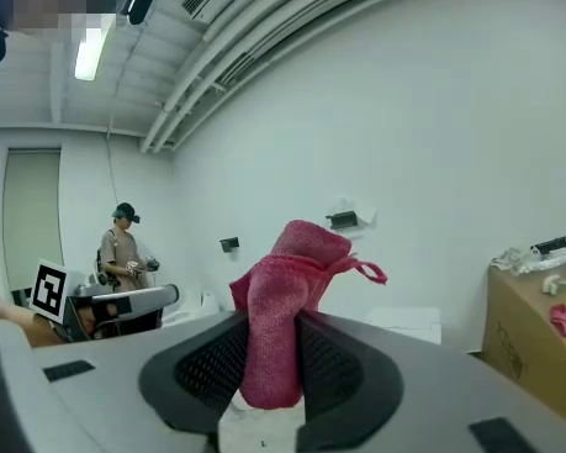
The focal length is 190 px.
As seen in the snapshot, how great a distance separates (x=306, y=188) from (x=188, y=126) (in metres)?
1.78

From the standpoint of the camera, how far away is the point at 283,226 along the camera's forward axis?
137.6cm

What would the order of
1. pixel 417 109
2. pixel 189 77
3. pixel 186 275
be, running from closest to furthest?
pixel 417 109
pixel 189 77
pixel 186 275

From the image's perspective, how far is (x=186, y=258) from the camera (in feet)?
7.05

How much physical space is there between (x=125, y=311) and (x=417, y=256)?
1176 mm

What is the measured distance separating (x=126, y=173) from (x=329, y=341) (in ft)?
8.77

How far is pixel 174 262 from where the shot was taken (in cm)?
202.8

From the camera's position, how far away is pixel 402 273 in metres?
0.94

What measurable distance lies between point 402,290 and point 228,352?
116.6cm

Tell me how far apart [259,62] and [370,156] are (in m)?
1.25

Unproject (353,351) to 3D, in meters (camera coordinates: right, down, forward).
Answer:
(0.027, 0.048, 0.062)

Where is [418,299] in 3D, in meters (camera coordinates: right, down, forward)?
(0.776, 0.413, 0.899)

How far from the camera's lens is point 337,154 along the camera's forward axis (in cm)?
110.1

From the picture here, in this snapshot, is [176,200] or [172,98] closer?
[172,98]

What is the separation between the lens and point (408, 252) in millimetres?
922

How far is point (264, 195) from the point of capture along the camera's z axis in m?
1.45

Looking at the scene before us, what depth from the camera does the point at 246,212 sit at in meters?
1.57

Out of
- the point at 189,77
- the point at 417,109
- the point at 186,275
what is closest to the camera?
the point at 417,109

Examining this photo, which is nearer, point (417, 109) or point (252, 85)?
point (417, 109)

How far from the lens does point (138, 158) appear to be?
192.9cm

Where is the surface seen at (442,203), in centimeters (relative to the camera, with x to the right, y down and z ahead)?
(83.0, -12.0, 80.7)

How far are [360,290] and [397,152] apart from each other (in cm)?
83.9

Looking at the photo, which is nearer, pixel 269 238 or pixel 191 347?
pixel 191 347
